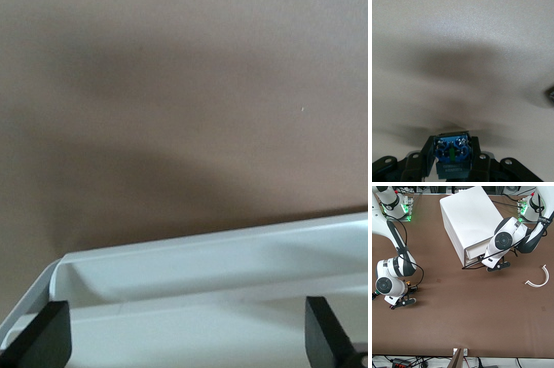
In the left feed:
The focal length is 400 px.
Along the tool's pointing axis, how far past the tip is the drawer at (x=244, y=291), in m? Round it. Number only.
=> 0.06
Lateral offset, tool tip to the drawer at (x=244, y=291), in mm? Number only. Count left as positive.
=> -27
